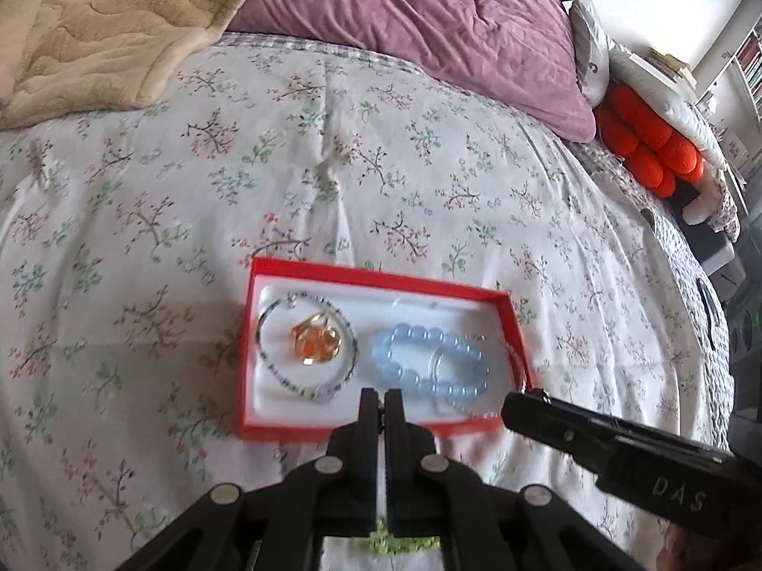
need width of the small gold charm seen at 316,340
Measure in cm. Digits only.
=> 2.6
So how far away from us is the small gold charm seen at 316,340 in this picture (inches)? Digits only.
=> 7.0
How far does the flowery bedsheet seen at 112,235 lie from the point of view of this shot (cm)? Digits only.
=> 19.5
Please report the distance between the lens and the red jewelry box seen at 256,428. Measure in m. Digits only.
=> 0.137
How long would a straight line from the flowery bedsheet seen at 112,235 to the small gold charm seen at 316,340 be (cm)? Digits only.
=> 19.4
